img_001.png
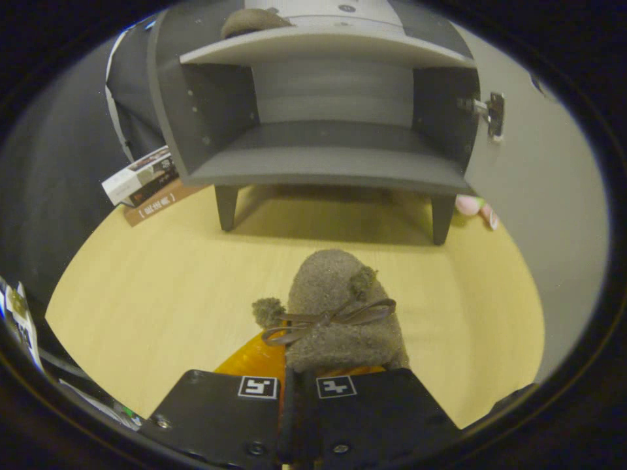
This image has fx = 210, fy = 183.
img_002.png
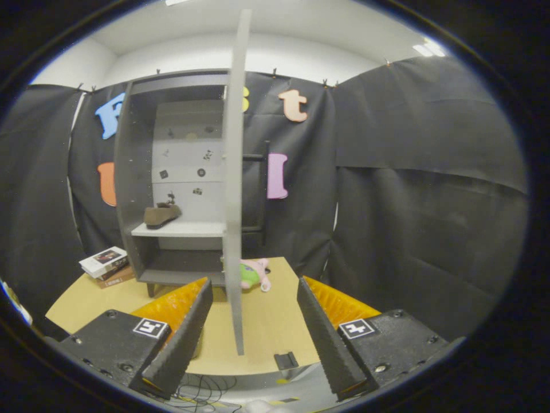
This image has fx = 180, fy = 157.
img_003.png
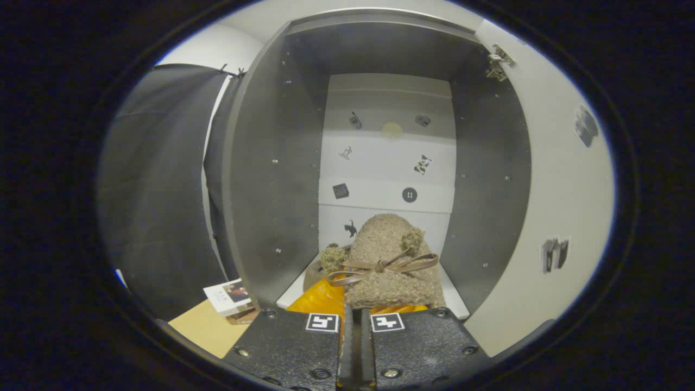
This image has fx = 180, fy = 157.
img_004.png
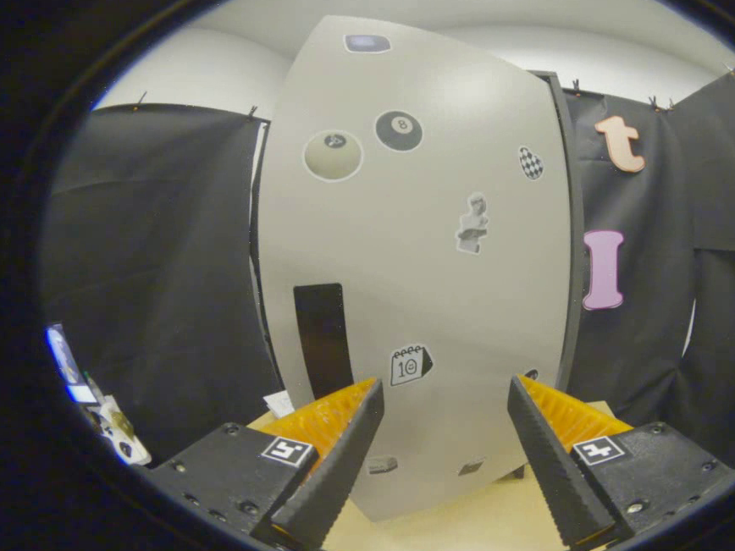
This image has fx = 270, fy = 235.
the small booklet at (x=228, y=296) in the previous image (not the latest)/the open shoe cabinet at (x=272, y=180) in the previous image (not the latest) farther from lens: The small booklet.
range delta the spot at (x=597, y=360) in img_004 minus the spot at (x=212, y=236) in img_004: -34.3 centimeters.
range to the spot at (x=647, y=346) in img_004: 55.3 centimeters.
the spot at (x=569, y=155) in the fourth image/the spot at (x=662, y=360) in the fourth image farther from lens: The spot at (x=662, y=360) in the fourth image.
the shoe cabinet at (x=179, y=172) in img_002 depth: 69.0 centimeters.
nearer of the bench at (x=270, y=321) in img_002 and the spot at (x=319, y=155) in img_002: The bench at (x=270, y=321) in img_002.
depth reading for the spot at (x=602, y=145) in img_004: 59.2 centimeters.
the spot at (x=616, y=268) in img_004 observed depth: 63.3 centimeters.
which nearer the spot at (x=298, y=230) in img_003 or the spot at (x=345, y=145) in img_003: The spot at (x=298, y=230) in img_003.
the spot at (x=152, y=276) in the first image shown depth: 24.7 centimeters.
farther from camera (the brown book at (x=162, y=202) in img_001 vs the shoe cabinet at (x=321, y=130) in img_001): The brown book.
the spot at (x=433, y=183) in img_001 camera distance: 18.9 centimeters.
